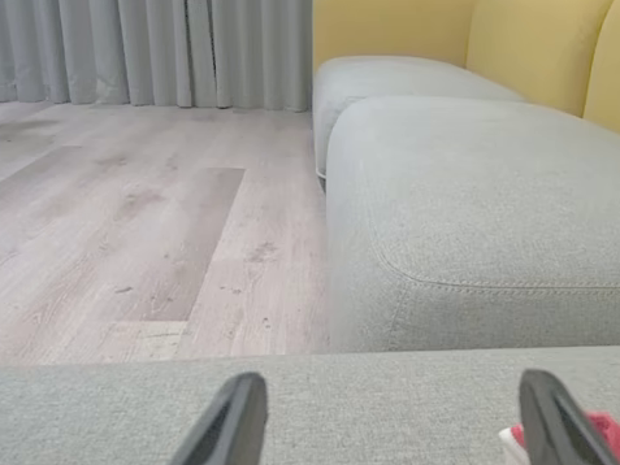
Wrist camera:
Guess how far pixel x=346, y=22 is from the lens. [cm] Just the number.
281.7
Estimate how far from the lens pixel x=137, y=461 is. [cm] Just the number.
24.4
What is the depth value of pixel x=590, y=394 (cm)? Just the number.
28.1
